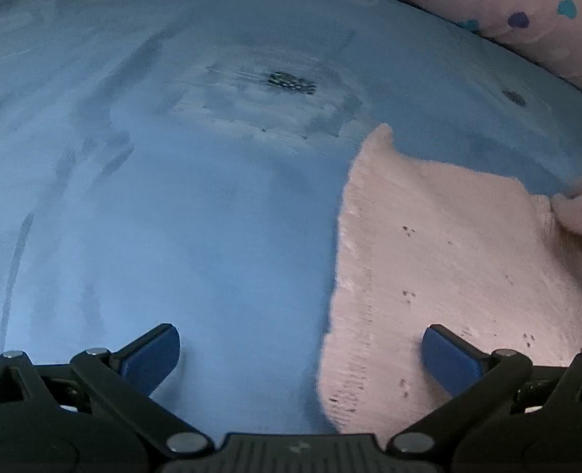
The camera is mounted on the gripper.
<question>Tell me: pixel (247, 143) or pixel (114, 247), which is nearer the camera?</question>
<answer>pixel (114, 247)</answer>
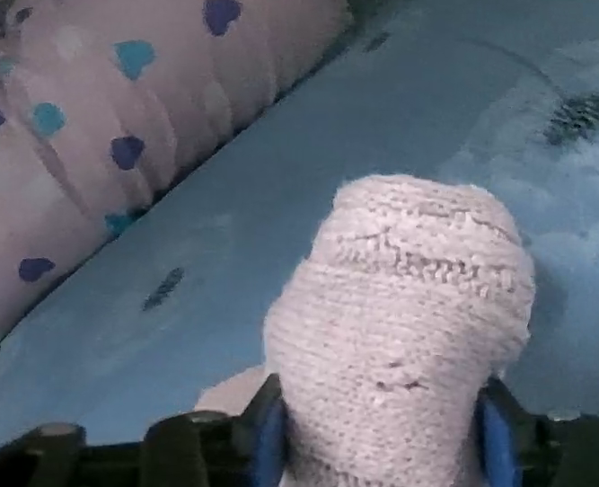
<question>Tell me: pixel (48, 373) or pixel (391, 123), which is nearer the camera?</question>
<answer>pixel (391, 123)</answer>
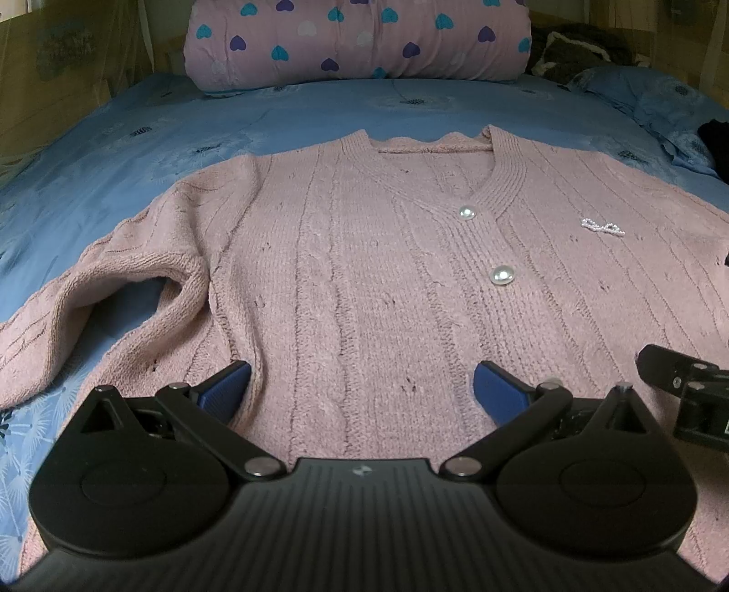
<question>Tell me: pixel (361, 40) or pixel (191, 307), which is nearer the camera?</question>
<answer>pixel (191, 307)</answer>
